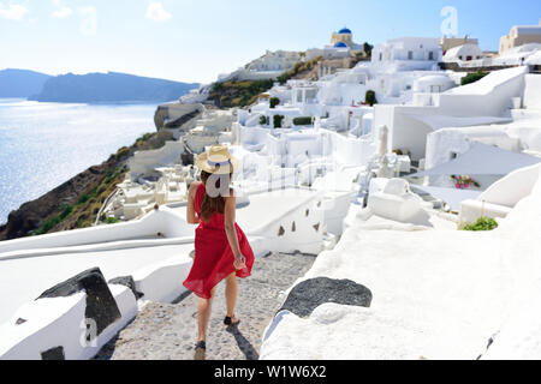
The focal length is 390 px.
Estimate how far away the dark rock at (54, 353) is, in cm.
262.6
